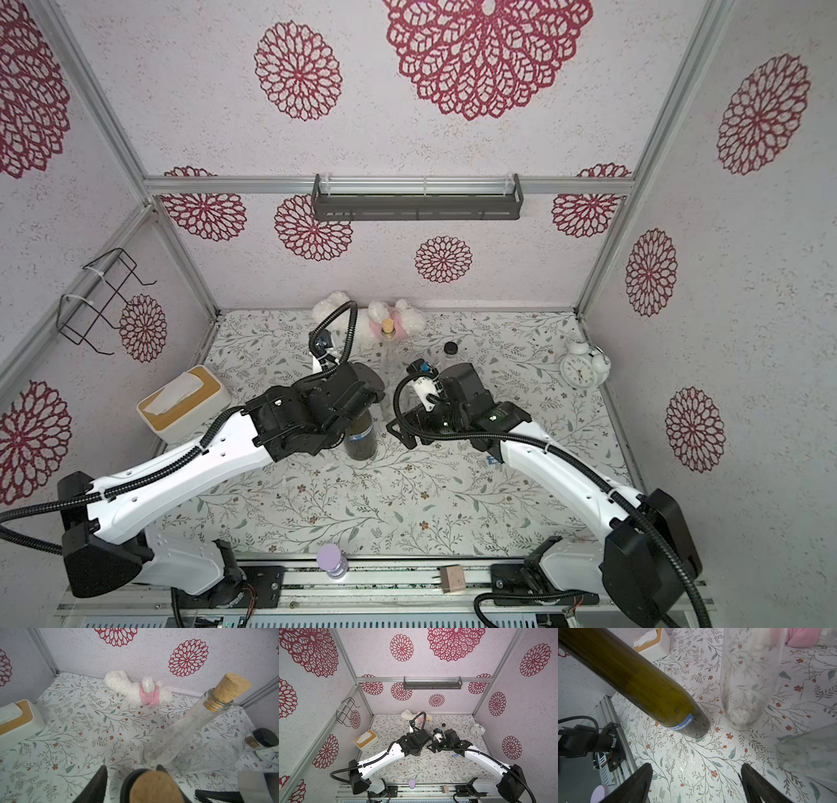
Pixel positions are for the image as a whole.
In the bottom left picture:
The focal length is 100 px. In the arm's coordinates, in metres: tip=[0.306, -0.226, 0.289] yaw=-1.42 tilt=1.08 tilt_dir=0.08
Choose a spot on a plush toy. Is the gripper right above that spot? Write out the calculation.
Plush toy: pixel (136, 691)
Where the gripper would land: (132, 769)
Gap right in the picture ≈ 0.037 m
Gap up in the picture ≈ 0.304 m
Picture right, in the arm's axes = (cos(yaw), sin(yaw)) = (cos(-1.42), sin(-1.42)) = (0.150, -0.989)
Picture up, in the arm's axes = (-sin(yaw), cos(yaw)) = (0.989, 0.150)
Move = gap right · picture right + gap up · picture up = 0.037 · (0.150, -0.989) + 0.304 · (0.989, 0.150) = (0.306, 0.009) m
Target = tip + move = (0.306, -0.226) + (0.306, 0.009) = (0.612, -0.217) m
Length of the move = √(0.306² + 0.009²) = 0.306 m
Lined up (within 0.02 m)? 0.306 ≥ 0.02, so no
